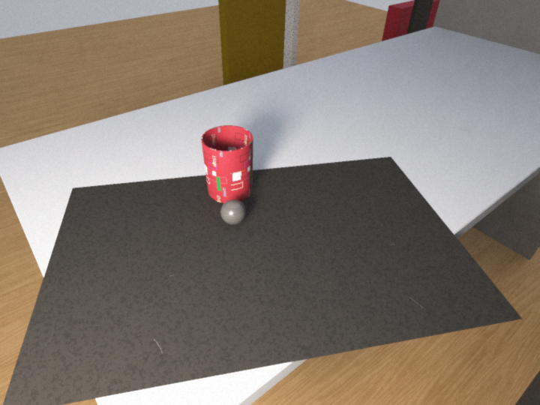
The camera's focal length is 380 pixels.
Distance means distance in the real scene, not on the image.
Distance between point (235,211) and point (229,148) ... 15.0 cm
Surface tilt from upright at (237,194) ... 2°
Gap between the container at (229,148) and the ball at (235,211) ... 2.6 cm
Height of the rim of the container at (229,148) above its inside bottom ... 11.0 cm
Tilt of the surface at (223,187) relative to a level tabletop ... 88°
